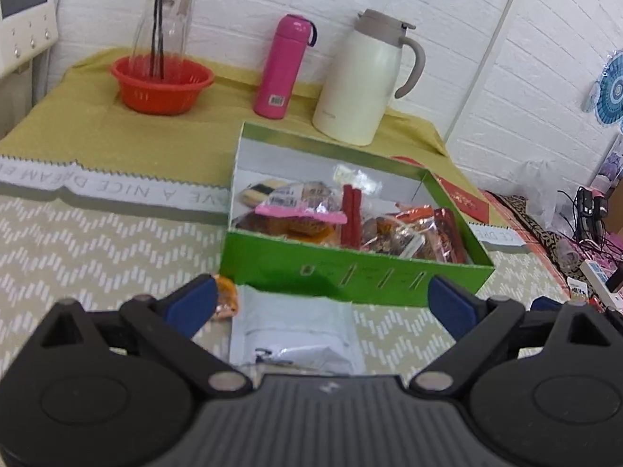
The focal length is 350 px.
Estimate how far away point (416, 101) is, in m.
0.803
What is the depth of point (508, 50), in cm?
77.1
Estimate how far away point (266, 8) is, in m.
0.601
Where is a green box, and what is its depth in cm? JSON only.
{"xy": [354, 275], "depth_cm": 30.6}
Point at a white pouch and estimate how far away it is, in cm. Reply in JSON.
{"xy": [293, 332], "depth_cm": 25.1}
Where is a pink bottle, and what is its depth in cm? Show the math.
Pixel: (285, 66)
Endpoints: (265, 61), (299, 72)
Size in pixels = sqrt((299 - 265)**2 + (72 - 61)**2) = 36 px
True size ~ 6.5 cm
Distance from the camera = focal length * true size / size in pixels = 350 * 6.5 / 36 = 63.2 cm
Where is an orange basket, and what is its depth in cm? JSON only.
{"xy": [162, 86], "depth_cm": 45.8}
